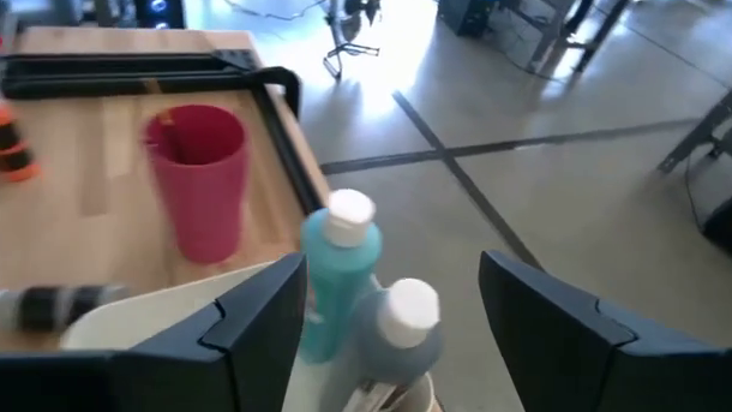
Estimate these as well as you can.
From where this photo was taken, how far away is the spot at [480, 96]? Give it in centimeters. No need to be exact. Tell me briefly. Along the camera's viewing axis, the spot at [480, 96] is 254 cm out.
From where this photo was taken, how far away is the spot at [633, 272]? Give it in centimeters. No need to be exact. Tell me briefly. Along the camera's viewing axis, the spot at [633, 272] is 170 cm out.
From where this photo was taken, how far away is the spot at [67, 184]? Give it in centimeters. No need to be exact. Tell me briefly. Along the camera's viewing axis, the spot at [67, 184] is 39 cm out.
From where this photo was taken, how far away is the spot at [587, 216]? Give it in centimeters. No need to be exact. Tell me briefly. Along the camera's viewing axis, the spot at [587, 216] is 191 cm out.
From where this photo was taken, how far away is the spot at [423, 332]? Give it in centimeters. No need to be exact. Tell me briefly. Along the camera's viewing axis, the spot at [423, 332] is 18 cm out.
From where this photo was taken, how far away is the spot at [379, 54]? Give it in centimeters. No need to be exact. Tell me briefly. Along the camera's viewing axis, the spot at [379, 54] is 267 cm out.
